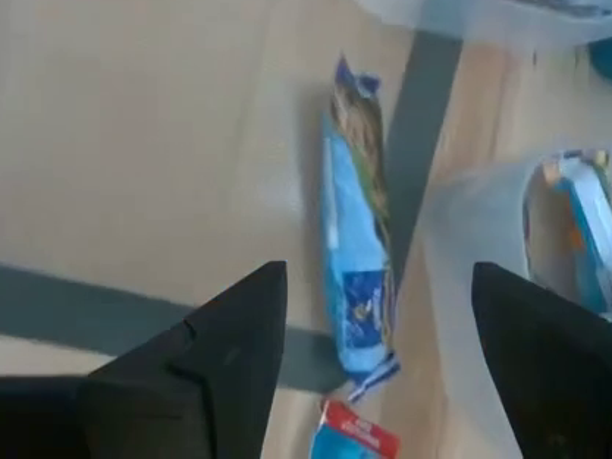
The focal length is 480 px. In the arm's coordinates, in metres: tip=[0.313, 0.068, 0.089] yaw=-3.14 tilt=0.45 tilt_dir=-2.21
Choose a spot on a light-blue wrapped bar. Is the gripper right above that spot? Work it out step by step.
Light-blue wrapped bar: pixel (357, 248)
Where the gripper would land: (293, 239)
Error right in the picture ≈ 0.021 m
Error up in the picture ≈ -0.003 m
Picture right, in the arm's axes = (cos(yaw), sin(yaw)) = (cos(-3.14), sin(-3.14)) = (-1.000, -0.002)
Picture up, in the arm's axes = (-sin(yaw), cos(yaw)) = (0.002, -1.000)
Move = error right · picture right + error up · picture up = 0.021 · (-1.000, -0.002) + (-0.003) · (0.002, -1.000) = (-0.021, 0.003) m
Goal = tip + move = (0.313, 0.068) + (-0.021, 0.003) = (0.292, 0.071) m
Length of the move = √((-0.021)² + 0.003²) = 0.021 m
Lined up (within 0.02 m)? 0.021 ≥ 0.02, so no
